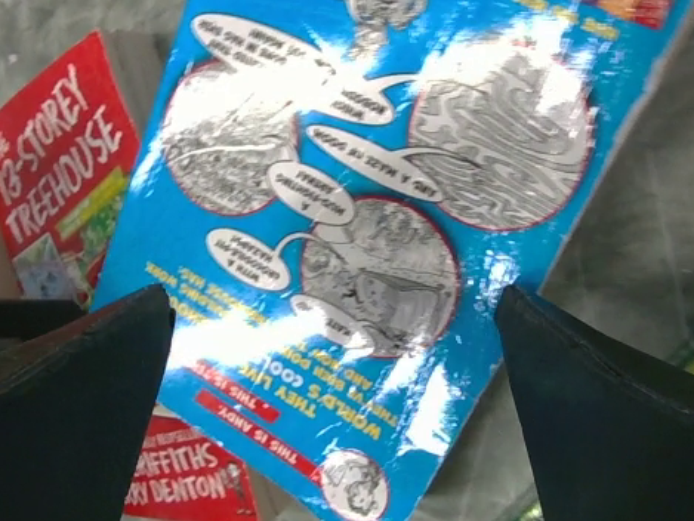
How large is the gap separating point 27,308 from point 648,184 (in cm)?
25.0

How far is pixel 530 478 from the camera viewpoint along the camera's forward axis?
18.2 cm

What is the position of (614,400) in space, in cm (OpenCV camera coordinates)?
(3.9, 2.0, 8.5)

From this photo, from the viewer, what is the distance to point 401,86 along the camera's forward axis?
0.480 feet

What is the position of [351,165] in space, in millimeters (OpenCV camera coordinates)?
(1, -26, 157)

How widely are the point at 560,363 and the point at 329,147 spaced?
3.30 inches

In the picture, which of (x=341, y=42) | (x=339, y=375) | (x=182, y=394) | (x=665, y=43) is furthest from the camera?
(x=182, y=394)

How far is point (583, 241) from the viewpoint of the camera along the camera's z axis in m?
0.158

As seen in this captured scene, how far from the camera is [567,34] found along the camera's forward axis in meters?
0.127

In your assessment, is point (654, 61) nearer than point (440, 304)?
Yes

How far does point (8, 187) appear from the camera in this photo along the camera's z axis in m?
0.278

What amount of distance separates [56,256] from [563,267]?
0.726ft

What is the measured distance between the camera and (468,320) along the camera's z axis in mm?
154

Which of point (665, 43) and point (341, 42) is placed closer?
point (665, 43)

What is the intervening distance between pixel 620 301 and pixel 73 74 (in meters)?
0.208

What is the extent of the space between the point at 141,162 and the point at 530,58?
0.123 metres

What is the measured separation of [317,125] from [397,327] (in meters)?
0.060

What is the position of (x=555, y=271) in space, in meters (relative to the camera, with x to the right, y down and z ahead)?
(0.059, 0.003, 0.164)

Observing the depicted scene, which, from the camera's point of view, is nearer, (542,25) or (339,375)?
(542,25)

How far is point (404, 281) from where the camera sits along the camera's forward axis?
15.9cm

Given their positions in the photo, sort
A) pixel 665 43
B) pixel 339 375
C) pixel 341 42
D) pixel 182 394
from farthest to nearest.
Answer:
pixel 182 394 > pixel 339 375 > pixel 341 42 > pixel 665 43

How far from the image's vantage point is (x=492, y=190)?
143mm

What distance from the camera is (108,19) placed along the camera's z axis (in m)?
0.241
